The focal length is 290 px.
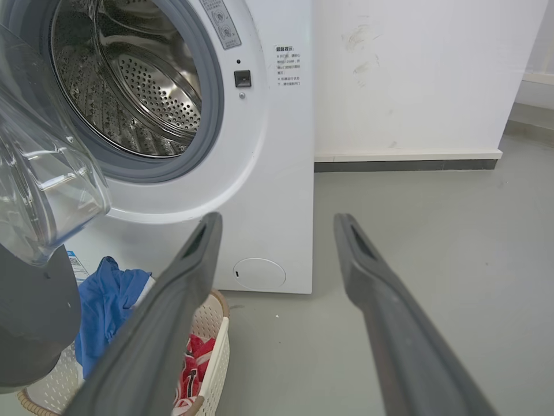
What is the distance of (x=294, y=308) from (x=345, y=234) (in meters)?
0.597

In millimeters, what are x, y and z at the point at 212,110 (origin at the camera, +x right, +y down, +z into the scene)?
(-96, -146, 422)

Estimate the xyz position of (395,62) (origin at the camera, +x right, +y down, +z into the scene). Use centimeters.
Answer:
(36.3, -44.9, 87.6)

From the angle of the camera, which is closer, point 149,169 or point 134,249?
point 149,169

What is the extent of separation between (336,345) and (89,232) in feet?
1.826

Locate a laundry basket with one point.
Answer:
(210, 347)

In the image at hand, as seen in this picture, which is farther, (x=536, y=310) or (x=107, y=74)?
(x=107, y=74)

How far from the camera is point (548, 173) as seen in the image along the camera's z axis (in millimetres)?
1011

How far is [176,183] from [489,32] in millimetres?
975

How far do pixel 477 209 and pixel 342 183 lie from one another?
0.429 m

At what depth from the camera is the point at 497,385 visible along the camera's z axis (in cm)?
49.7

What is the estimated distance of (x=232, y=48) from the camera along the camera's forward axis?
1.217ft

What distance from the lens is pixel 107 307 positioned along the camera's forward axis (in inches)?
20.28

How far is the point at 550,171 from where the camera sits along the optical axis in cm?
102.2

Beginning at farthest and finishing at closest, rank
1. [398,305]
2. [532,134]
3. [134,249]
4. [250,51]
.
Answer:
[532,134]
[134,249]
[250,51]
[398,305]

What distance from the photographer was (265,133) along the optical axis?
1.364 ft

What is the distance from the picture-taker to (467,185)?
0.990m

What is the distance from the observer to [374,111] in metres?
0.967
